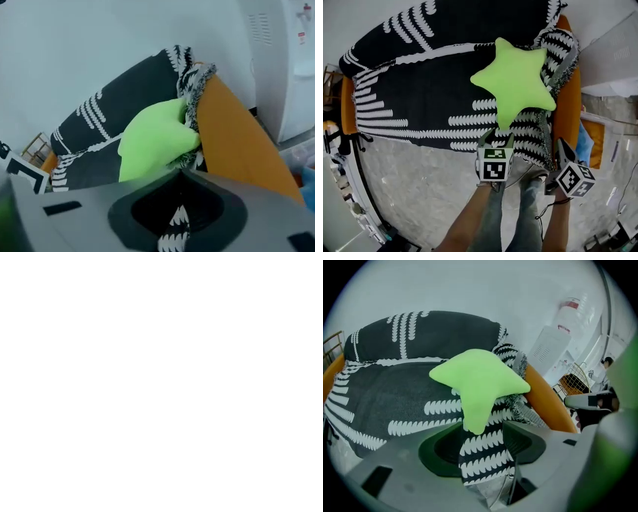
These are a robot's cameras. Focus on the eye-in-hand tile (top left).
Q1. From where this photo was taken, how far away is the spot at pixel (x=188, y=80)?
A. 14.0in
B. 24.1in
A1. A

Q2. Kindly provide the distance between the spot at pixel (x=188, y=80) and the spot at pixel (x=113, y=74).
A. 5.8in
B. 27.7in
C. 9.8in
D. 16.4in
A2. D

Q3. Estimate how far from the lens the spot at pixel (x=125, y=68) is.
A. 32.4in
B. 21.2in
C. 13.9in
A3. B

Q4. How far do you reckon the spot at pixel (x=177, y=15) is from the spot at pixel (x=137, y=51)?
A. 9.5in
B. 13.7in
C. 6.5in
A4. A

Q5. How much is the distance from the spot at pixel (x=88, y=153) to the spot at pixel (x=121, y=42)?
A. 13.7in
B. 20.2in
C. 29.8in
D. 43.9in
A5. C

Q6. Which of the spot at pixel (x=113, y=74) or the spot at pixel (x=137, y=51) is the shorter distance from the camera?
A. the spot at pixel (x=113, y=74)
B. the spot at pixel (x=137, y=51)
A6. B

